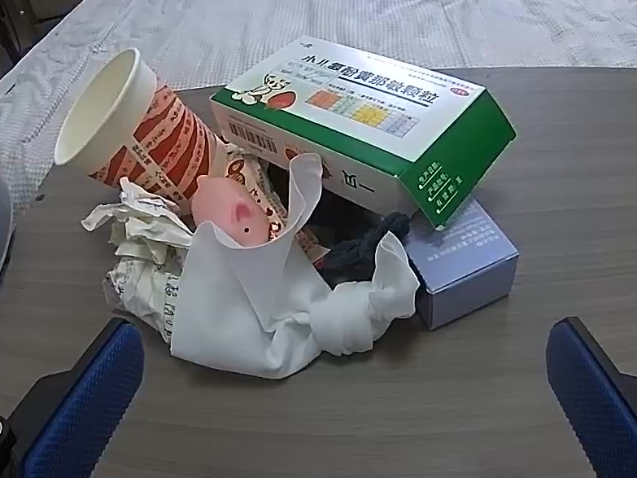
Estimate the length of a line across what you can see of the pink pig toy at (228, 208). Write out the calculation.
Real size ≈ 4.1 cm
Endpoints: (194, 193), (271, 227)
Size in the image = sqrt((271 - 194)^2 + (227 - 193)^2) = 84 px
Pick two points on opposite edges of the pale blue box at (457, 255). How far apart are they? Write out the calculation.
Real size ≈ 4.0 cm
Endpoints: (447, 226), (476, 310)
Size in the image = sqrt((476 - 447)^2 + (310 - 226)^2) = 89 px
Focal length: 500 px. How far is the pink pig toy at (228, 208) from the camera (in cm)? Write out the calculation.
Depth = focal length * real size / size in the image = 500 * 4.1 / 84 = 24.4 cm
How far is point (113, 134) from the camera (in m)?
0.219
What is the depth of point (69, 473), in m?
0.070
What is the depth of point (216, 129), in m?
0.345
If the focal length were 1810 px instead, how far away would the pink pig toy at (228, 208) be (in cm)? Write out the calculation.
Depth = focal length * real size / size in the image = 1810 * 4.1 / 84 = 88.3 cm
